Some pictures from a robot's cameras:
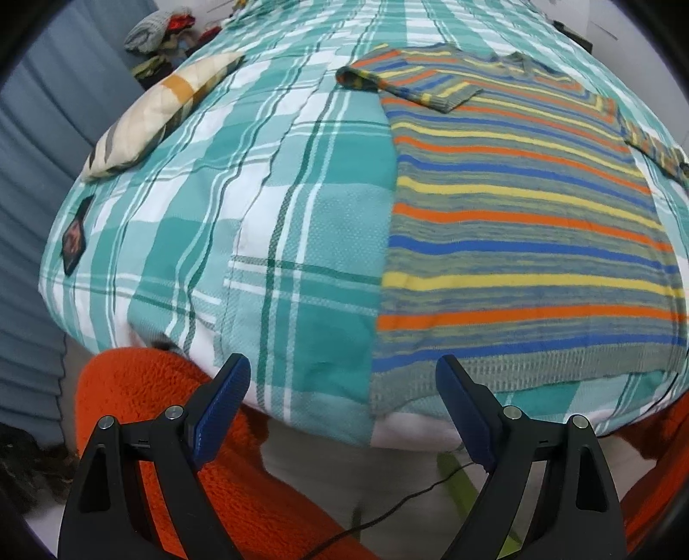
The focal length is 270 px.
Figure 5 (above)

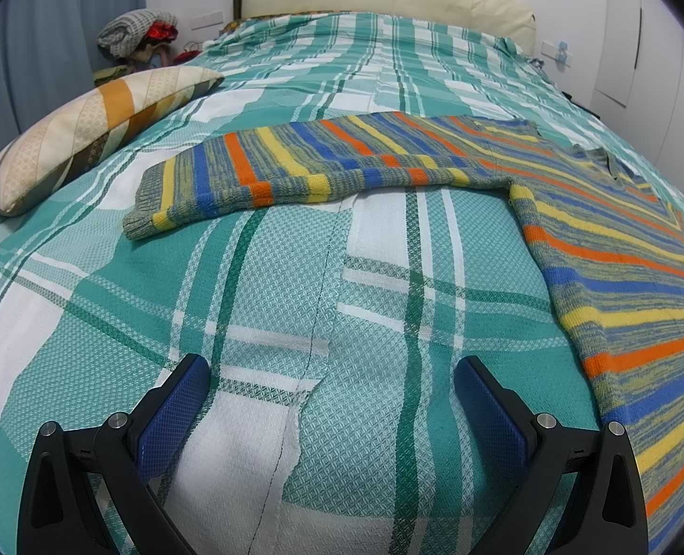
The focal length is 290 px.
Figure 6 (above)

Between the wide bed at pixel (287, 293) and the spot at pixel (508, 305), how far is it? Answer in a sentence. The direct distance between the spot at pixel (508, 305) and the wide bed at pixel (287, 293) works out to 8.6 cm.
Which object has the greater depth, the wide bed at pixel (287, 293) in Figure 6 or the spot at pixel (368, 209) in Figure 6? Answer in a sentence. Of the wide bed at pixel (287, 293) in Figure 6 and the spot at pixel (368, 209) in Figure 6, the camera is farther from the spot at pixel (368, 209) in Figure 6.
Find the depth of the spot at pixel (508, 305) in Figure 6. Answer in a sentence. The spot at pixel (508, 305) in Figure 6 has a depth from the camera of 10.2 cm.
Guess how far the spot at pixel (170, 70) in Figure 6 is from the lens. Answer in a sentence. The spot at pixel (170, 70) in Figure 6 lies at roughly 28.1 cm from the camera.
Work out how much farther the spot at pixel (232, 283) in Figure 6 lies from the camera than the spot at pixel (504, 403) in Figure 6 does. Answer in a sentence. Measured from the camera, the spot at pixel (232, 283) in Figure 6 sits behind the spot at pixel (504, 403) in Figure 6 by 4.0 cm.
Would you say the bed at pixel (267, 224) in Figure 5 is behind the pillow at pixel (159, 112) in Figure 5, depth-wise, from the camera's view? No
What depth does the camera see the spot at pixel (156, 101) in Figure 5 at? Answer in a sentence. The depth of the spot at pixel (156, 101) in Figure 5 is 32.0 cm.
